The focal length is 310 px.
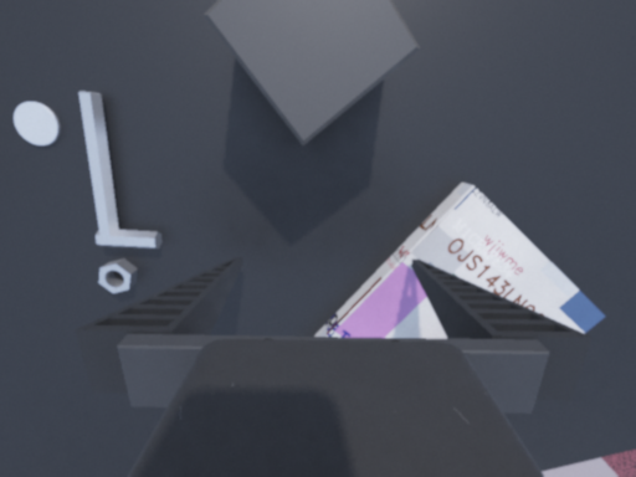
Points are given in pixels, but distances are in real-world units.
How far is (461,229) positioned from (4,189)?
0.24 m

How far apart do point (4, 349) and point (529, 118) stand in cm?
33.4

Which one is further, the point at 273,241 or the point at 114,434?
the point at 114,434

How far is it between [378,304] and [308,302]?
0.04m

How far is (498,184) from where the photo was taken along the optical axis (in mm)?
175

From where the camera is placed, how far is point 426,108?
0.527 feet

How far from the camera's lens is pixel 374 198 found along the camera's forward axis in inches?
6.84

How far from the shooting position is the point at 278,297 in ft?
0.62

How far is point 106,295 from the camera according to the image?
0.606 feet

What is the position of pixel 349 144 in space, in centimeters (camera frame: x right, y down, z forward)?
(1.7, -4.9, 16.4)

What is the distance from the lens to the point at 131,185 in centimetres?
16.6

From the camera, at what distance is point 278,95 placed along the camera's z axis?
0.356ft

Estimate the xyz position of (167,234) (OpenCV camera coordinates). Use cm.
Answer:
(-8.5, -0.2, 17.5)

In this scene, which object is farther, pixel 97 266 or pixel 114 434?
pixel 114 434

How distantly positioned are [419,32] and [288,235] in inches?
4.74

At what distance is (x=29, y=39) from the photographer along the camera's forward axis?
0.472ft

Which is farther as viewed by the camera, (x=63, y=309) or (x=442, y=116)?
(x=63, y=309)
